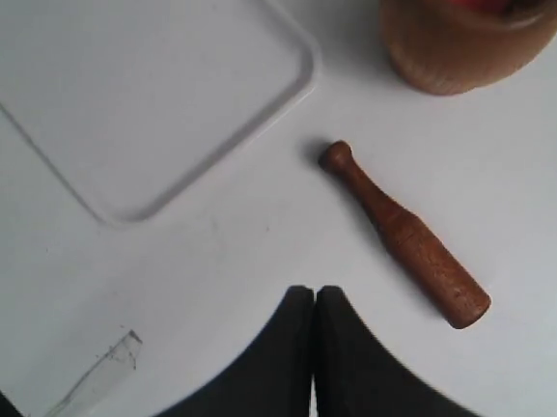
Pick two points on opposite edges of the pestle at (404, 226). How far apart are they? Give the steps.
Physical size ≈ 2.9 cm
Edge pixels: (383, 245), (417, 216)
Size in the image = sqrt((417 - 383)^2 + (245 - 216)^2) = 45 px
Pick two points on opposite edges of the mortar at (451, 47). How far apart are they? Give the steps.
Physical size ≈ 8.5 cm
Edge pixels: (387, 47), (543, 47)
Size in the image = 543 - 387 = 156 px
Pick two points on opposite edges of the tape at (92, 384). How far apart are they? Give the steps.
Physical size ≈ 2.0 cm
Edge pixels: (82, 377), (103, 399)
Size in the image = sqrt((103 - 82)^2 + (399 - 377)^2) = 30 px
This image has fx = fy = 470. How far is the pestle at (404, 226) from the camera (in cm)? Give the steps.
Depth = focal length * physical size / size in the image = 470 * 2.9 / 45 = 30.3 cm
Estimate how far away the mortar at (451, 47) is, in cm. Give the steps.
Depth = focal length * physical size / size in the image = 470 * 8.5 / 156 = 25.6 cm
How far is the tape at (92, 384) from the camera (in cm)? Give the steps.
Depth = focal length * physical size / size in the image = 470 * 2.0 / 30 = 31.3 cm
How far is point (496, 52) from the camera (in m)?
0.240
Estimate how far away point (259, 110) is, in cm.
33.5
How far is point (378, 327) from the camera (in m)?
0.321
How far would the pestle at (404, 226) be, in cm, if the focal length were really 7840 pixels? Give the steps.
Depth = focal length * physical size / size in the image = 7840 * 2.9 / 45 = 505.2 cm
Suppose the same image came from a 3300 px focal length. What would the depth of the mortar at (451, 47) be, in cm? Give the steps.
Depth = focal length * physical size / size in the image = 3300 * 8.5 / 156 = 179.8 cm
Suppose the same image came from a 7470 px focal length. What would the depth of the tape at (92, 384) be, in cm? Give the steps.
Depth = focal length * physical size / size in the image = 7470 * 2.0 / 30 = 498.0 cm
